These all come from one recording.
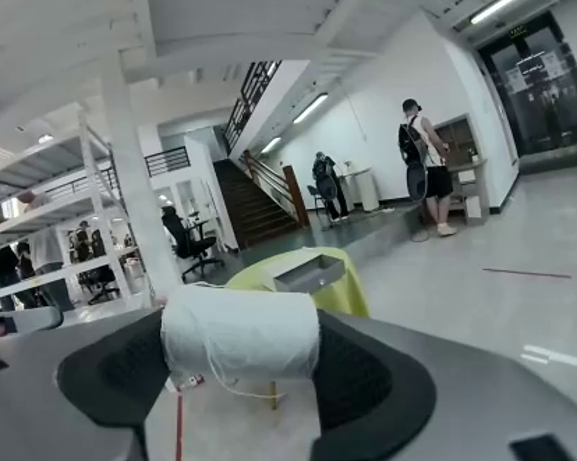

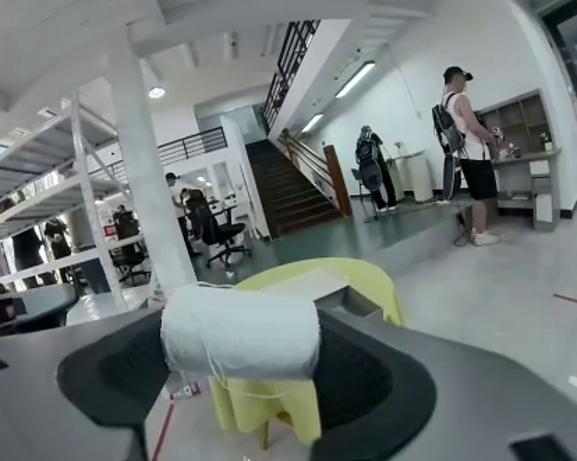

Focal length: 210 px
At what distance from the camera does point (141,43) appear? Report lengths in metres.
1.09
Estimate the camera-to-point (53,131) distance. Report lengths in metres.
0.72
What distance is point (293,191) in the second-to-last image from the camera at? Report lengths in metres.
4.07
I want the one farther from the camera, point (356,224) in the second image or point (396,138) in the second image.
point (396,138) in the second image
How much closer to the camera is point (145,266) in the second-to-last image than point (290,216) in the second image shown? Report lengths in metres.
2.56
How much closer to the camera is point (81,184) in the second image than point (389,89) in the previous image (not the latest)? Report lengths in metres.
2.11
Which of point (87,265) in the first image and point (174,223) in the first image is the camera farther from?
point (174,223) in the first image
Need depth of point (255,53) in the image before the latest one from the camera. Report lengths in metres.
1.84
